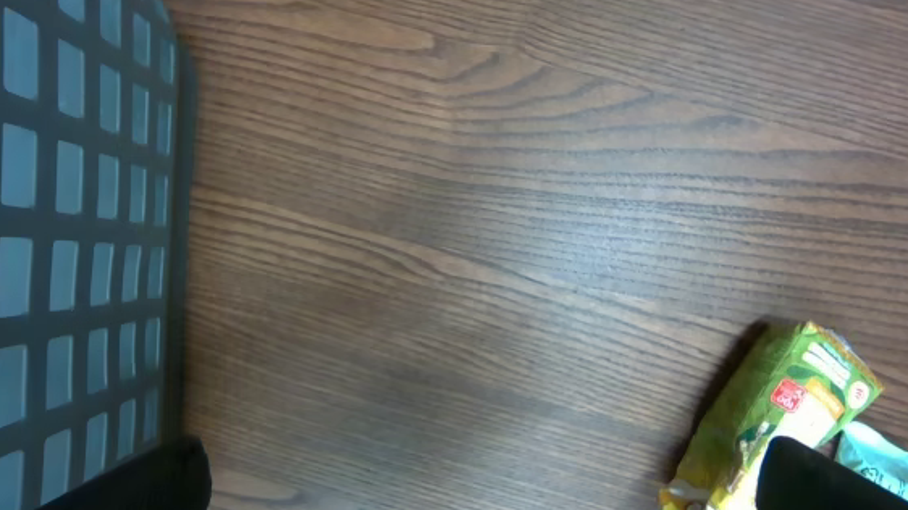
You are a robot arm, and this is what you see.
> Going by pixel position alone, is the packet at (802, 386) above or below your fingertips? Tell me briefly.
The packet at (802, 386) appears above the fingertips in the picture.
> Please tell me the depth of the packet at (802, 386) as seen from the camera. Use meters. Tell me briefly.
It's 0.264m away.
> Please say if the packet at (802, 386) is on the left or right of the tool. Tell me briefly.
The packet at (802, 386)? right.
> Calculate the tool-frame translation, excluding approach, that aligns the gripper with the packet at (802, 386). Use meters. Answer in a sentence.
It's 0.166m to the right and 0.092m down in the gripper's frame.
